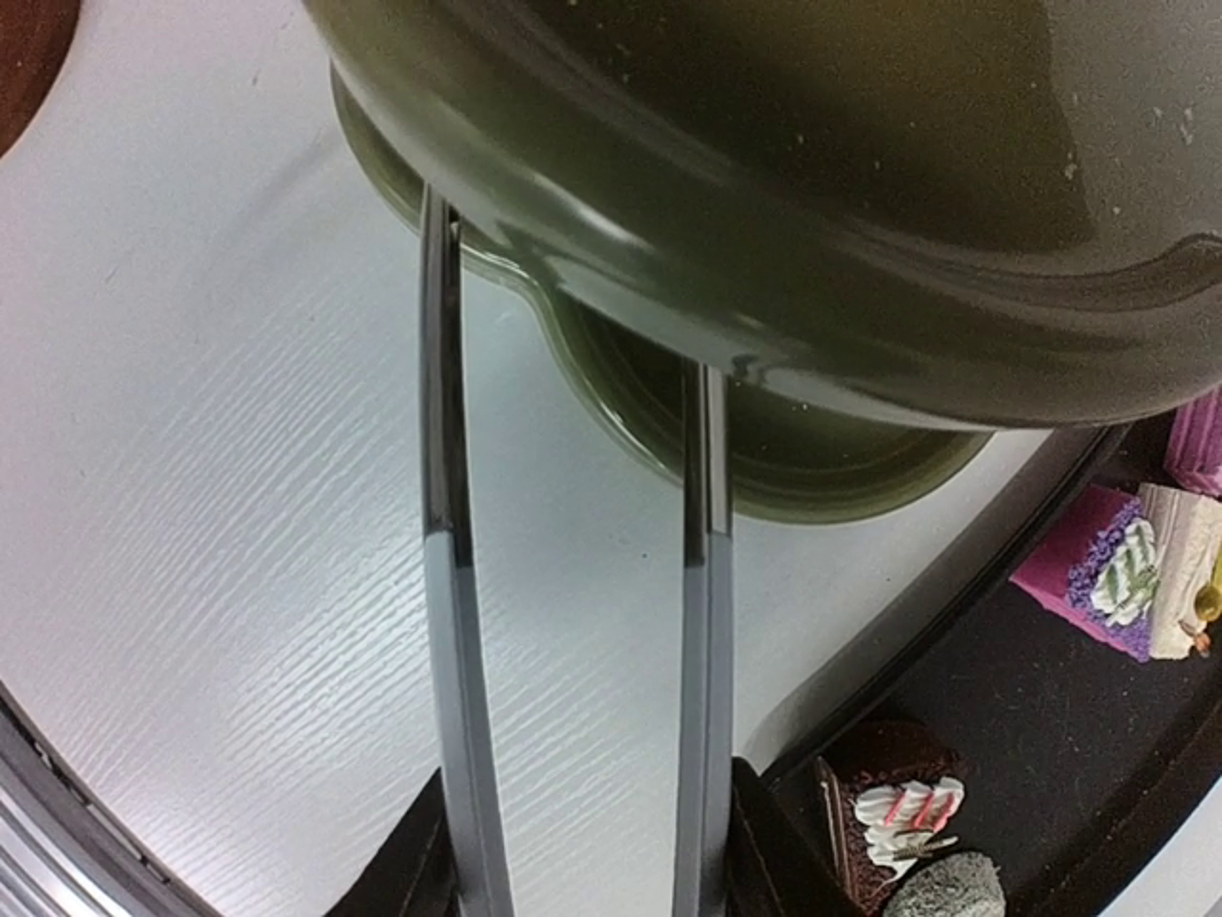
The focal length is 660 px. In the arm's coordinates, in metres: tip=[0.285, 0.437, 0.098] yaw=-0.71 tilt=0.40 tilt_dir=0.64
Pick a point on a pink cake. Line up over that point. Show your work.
Pink cake: at (1093, 572)
Where the gripper would land: (564, 612)
Error right in the picture ≈ 0.169 m
Error up in the picture ≈ 0.007 m
Picture right, in the arm's axes = (cos(yaw), sin(yaw)) = (cos(-0.71), sin(-0.71)) = (0.758, -0.652)
Picture up, in the arm's axes = (-sin(yaw), cos(yaw)) = (0.652, 0.758)
Move = error right × picture right + error up × picture up = 0.169 × (0.758, -0.652) + 0.007 × (0.652, 0.758) = (0.133, -0.105) m
Goal = tip + move = (0.285, 0.437) + (0.133, -0.105) = (0.418, 0.332) m
Length of the move = √(0.133² + (-0.105)²) = 0.169 m
Lined up to begin with (within 0.02 m)? 0.169 ≥ 0.02, so no
